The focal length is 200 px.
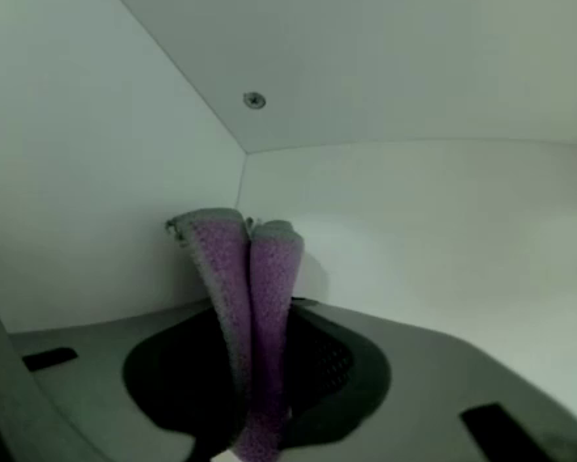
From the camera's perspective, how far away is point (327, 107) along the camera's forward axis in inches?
4.58

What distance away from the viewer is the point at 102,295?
2.44 inches

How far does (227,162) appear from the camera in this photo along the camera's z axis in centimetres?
15.0

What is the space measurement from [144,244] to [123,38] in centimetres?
10.7

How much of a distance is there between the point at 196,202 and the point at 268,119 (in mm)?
80

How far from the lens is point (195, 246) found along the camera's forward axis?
7.6 cm

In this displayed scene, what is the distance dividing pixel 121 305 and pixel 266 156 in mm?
153

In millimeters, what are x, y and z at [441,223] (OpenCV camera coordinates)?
(103, -2, 119)

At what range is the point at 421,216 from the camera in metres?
0.124

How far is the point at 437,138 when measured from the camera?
0.128 metres

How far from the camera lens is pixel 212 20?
58 millimetres

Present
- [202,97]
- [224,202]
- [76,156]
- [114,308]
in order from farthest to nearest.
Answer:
1. [224,202]
2. [202,97]
3. [114,308]
4. [76,156]

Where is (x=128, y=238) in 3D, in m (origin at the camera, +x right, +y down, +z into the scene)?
(-0.073, 0.006, 0.074)

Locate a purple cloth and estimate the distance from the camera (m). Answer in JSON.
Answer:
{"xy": [272, 266], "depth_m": 0.090}

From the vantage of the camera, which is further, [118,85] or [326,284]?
[326,284]

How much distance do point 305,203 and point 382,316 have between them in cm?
9.2

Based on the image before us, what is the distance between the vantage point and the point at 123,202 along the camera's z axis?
70mm

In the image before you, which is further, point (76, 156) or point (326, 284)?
point (326, 284)
